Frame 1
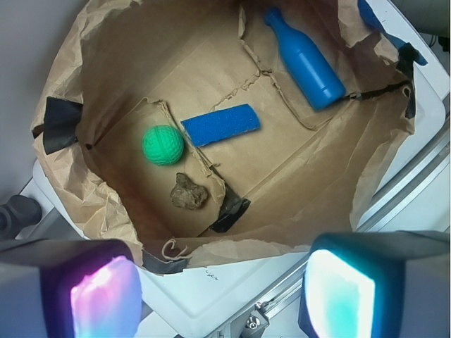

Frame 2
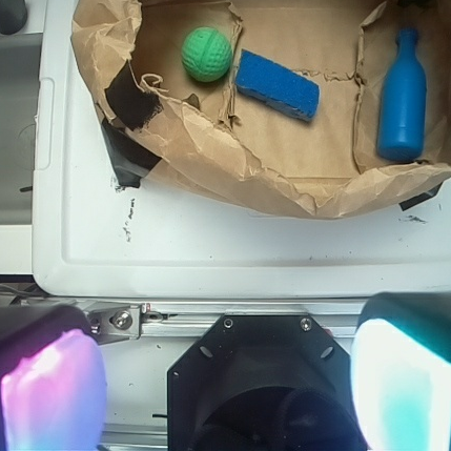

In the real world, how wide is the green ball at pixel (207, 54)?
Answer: 0.039 meters
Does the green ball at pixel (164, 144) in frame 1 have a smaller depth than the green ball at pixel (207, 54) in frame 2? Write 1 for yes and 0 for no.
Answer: 1
